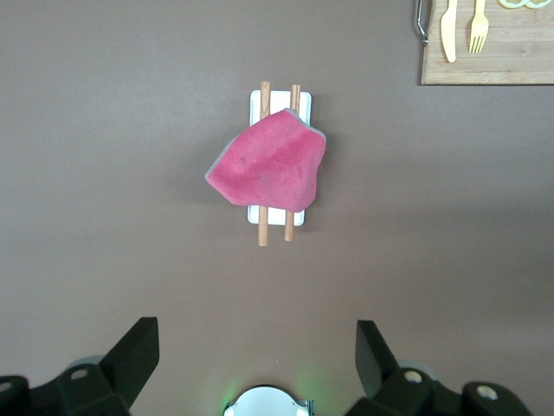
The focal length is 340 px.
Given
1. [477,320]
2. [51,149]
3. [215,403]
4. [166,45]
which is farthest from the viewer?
[215,403]

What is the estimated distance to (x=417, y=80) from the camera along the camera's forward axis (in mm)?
573

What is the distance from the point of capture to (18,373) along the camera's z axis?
2.460ft

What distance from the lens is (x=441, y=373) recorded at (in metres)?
0.71

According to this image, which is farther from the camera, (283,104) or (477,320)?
(477,320)

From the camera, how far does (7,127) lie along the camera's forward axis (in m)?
0.62

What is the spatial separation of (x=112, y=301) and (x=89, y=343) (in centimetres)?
12.2

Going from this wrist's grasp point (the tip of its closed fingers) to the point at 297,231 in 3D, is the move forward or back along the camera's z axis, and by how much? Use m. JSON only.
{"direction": "forward", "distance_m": 0.482}

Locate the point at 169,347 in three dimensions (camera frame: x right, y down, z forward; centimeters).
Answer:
(-23.8, 29.1, 71.9)

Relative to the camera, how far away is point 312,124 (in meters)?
0.60

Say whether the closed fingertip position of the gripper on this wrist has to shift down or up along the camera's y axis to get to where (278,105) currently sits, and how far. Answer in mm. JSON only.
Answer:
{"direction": "up", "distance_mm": 248}

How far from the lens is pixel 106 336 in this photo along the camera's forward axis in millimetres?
719

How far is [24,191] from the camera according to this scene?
2.127 ft

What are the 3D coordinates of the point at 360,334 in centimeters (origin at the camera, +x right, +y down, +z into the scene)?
(3.5, 5.3, 14.5)

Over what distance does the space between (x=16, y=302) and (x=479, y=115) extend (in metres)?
0.99

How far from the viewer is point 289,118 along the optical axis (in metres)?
0.47

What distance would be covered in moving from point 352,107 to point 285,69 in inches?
5.31

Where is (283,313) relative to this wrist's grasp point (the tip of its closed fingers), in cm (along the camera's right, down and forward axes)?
(1.8, 14.6, 52.4)

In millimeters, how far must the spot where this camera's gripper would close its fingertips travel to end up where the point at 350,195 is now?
491

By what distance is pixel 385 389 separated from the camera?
0.335 feet

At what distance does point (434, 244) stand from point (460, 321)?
17.8 cm

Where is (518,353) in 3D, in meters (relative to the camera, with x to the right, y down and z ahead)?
(0.494, 0.292, 0.689)

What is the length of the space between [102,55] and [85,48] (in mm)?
32

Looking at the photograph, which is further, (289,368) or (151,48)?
(289,368)

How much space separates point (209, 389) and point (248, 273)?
0.970ft

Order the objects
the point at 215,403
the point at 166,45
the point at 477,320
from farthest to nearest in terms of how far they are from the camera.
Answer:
the point at 215,403
the point at 477,320
the point at 166,45

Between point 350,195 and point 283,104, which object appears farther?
point 350,195
